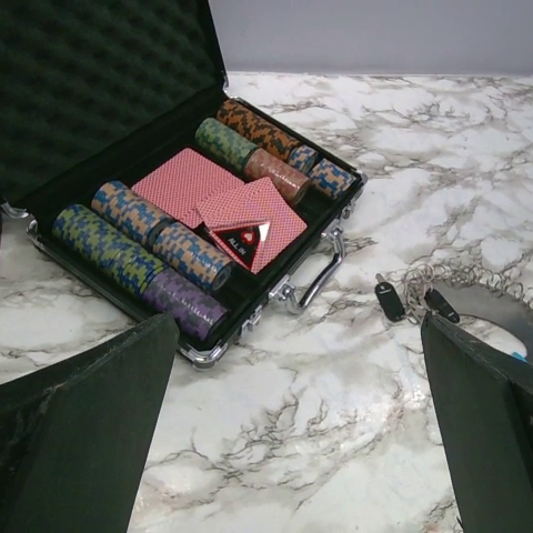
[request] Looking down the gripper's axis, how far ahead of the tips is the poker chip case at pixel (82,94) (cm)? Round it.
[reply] About 31 centimeters.
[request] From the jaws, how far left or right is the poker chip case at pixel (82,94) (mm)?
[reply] Left by 215 millimeters.
